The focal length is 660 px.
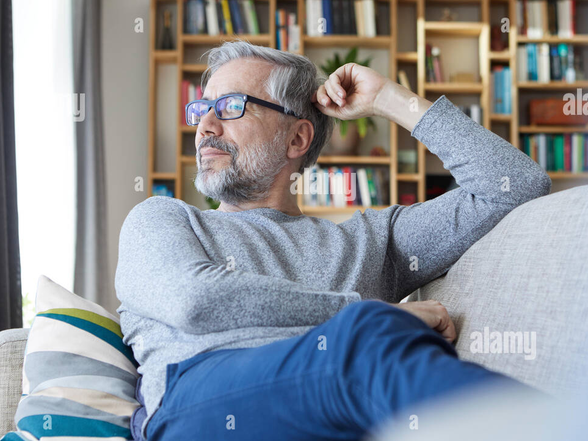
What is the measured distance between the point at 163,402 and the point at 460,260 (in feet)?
2.08

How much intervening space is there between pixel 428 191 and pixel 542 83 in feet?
3.44

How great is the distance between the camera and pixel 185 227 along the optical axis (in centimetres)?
122

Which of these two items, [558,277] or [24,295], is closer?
[558,277]

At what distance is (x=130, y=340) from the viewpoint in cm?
128

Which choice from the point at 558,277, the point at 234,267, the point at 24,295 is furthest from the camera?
the point at 24,295

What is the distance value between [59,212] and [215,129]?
254 centimetres

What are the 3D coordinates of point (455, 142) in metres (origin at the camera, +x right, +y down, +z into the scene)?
(0.34, -0.16, 1.38)

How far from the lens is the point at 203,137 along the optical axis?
1.54 m

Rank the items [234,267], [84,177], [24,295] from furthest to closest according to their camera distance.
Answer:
[84,177] > [24,295] > [234,267]

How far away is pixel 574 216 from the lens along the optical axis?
106 cm

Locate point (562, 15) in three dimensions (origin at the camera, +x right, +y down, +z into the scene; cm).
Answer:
(185, -141, 448)

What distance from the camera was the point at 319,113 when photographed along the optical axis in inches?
66.5

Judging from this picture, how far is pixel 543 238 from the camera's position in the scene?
3.61 ft

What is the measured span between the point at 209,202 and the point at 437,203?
304cm

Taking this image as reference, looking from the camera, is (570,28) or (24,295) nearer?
(24,295)

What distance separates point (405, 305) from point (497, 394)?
0.51 m

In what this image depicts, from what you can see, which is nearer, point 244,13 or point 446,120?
point 446,120

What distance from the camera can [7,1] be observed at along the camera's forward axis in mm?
2668

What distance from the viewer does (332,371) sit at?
32.0 inches

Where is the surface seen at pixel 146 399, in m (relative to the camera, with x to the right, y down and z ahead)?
(-0.25, 0.30, 1.13)

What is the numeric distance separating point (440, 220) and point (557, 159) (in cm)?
342

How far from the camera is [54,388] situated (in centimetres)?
118
